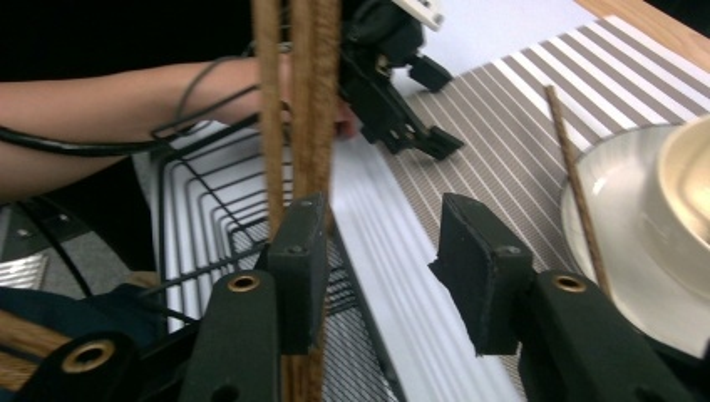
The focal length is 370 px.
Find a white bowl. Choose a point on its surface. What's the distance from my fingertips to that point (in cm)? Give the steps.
Where the fingertips would meet: pixel (382, 222), depth: about 11.2 cm
White bowl: pixel (689, 260), depth: about 19.6 cm
Forward = object depth - fingertip depth = 19.6 - 11.2 = 8.4 cm
Right of the fingertips: about 17.3 cm
Down from the fingertips: about 2.6 cm
Distance = sqrt(forward^2 + right^2 + down^2) = sqrt(8.4^2 + 17.3^2 + 2.6^2) = 19.4 cm
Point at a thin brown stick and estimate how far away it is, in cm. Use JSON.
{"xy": [555, 108], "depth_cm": 28.9}
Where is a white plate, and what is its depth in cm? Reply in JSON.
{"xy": [662, 307], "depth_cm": 22.7}
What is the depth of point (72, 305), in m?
0.303
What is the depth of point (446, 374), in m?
0.234
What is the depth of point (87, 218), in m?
0.429
